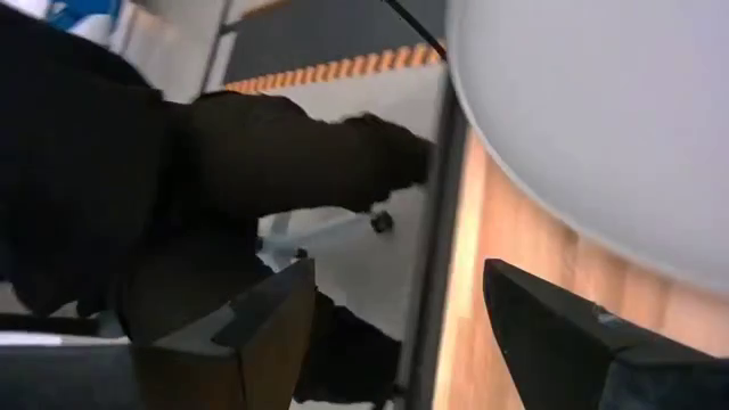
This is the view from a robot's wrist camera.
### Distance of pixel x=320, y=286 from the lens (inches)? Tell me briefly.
44.3 inches.

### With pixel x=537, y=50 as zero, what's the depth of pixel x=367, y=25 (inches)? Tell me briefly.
44.4 inches more distance.

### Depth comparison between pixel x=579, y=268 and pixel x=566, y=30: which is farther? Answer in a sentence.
Pixel x=566, y=30 is further.

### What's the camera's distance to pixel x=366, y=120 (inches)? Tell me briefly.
Approximately 19.1 inches.

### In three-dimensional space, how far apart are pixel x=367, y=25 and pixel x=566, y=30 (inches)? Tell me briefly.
Around 50.0 inches.

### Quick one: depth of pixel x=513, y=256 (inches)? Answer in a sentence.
Its depth is about 6.2 inches.

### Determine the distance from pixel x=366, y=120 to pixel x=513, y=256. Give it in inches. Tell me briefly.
Approximately 14.2 inches.

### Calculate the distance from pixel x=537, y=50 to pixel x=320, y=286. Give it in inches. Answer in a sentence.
The distance is about 40.5 inches.

